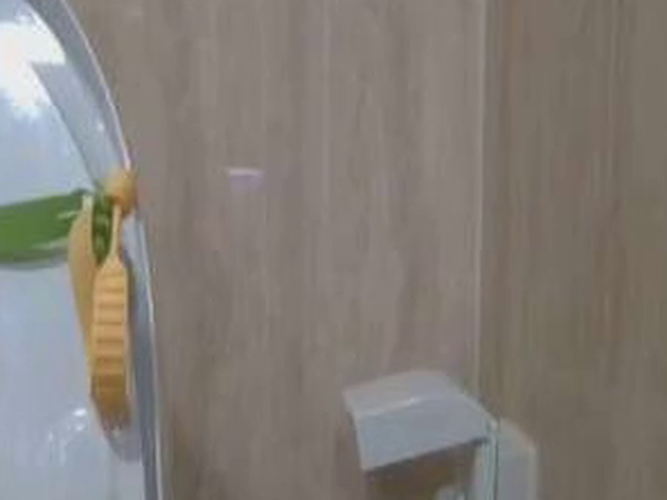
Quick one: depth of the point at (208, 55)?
73.7 cm
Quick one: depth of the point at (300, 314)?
73.2 cm
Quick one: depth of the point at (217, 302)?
72.2 cm
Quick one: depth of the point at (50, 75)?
43.0 cm
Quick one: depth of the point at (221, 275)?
72.4 cm
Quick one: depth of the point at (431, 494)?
73.1 cm
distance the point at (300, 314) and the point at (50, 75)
35.3 cm
